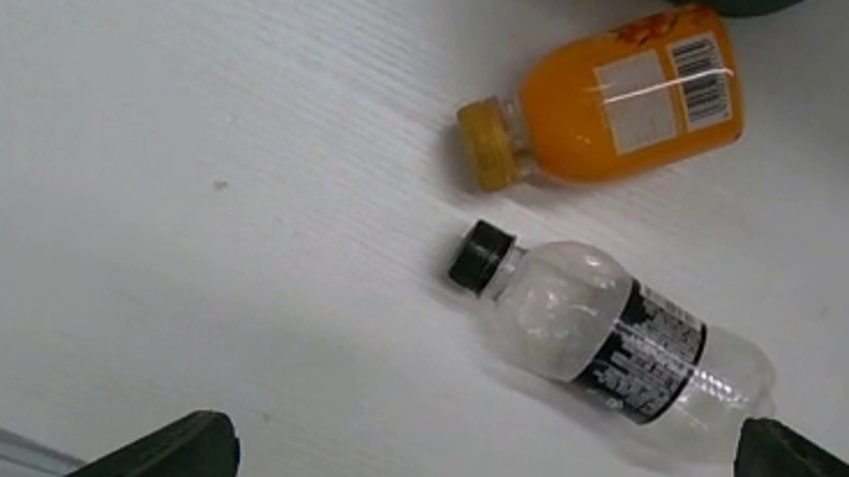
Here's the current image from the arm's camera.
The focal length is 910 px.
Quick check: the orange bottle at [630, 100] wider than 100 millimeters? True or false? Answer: false
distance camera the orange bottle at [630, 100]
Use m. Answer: 0.37
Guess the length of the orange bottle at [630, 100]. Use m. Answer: 0.11
